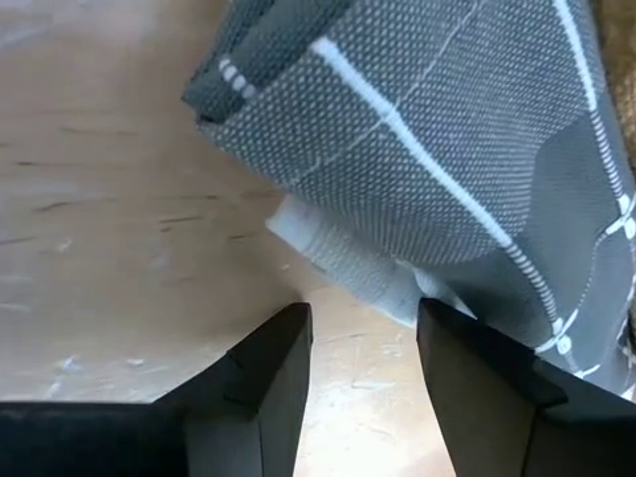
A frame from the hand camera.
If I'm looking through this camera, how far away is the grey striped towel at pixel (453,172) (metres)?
Approximately 0.073 metres.

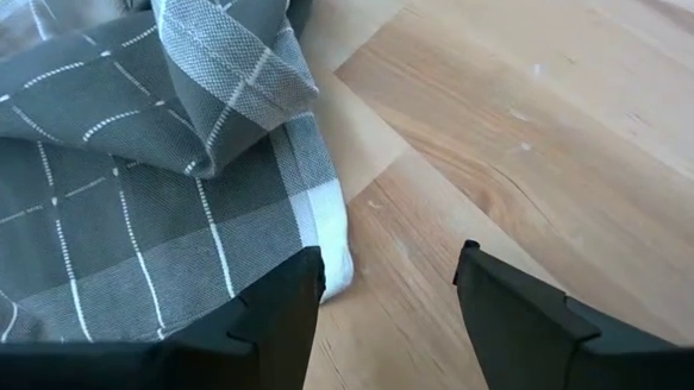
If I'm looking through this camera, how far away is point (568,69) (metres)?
Approximately 0.125 metres.

